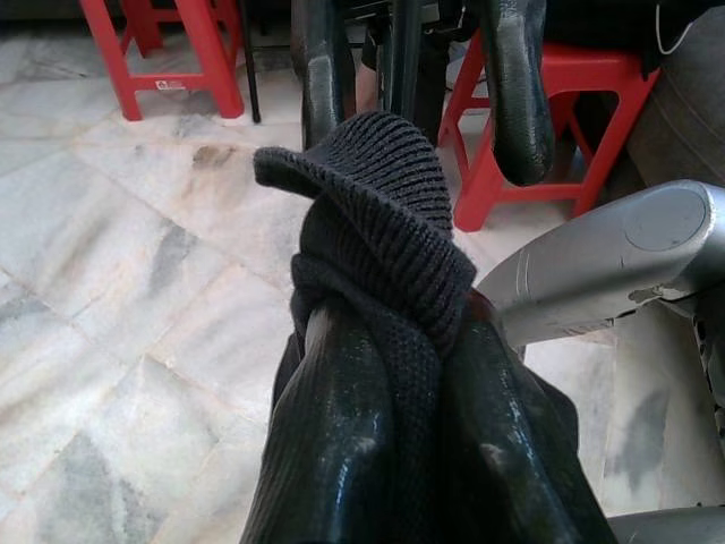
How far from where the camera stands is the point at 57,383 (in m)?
0.91

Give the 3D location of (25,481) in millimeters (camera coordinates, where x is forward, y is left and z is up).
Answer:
(820, 618, -375)

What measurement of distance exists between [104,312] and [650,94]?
1.18 meters

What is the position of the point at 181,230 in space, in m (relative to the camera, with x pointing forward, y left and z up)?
(1.111, 0.454, 0.102)

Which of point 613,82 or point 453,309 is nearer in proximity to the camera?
point 453,309

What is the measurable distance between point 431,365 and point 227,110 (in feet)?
4.65

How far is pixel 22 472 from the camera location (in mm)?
827

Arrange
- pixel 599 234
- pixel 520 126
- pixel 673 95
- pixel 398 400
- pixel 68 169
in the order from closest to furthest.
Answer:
pixel 398 400, pixel 520 126, pixel 599 234, pixel 673 95, pixel 68 169

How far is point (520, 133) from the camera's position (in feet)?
0.39

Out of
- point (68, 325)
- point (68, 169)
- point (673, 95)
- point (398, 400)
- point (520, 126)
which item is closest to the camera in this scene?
point (398, 400)

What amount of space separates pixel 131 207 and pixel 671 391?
129.0cm

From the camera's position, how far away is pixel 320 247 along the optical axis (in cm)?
8.0

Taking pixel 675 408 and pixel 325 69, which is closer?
pixel 325 69

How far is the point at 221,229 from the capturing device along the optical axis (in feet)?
3.67

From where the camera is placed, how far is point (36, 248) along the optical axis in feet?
3.50

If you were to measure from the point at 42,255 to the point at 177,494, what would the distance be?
2.142 ft

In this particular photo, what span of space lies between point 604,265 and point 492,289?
4.83 inches

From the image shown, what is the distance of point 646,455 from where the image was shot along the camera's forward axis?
2.866 feet

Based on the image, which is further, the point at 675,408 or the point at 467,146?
the point at 467,146

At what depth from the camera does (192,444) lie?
856 millimetres

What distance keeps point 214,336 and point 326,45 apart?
908 millimetres

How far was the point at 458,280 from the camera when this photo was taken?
0.07 metres

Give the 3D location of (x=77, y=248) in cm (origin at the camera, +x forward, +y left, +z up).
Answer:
(107.1, 68.6, 5.6)
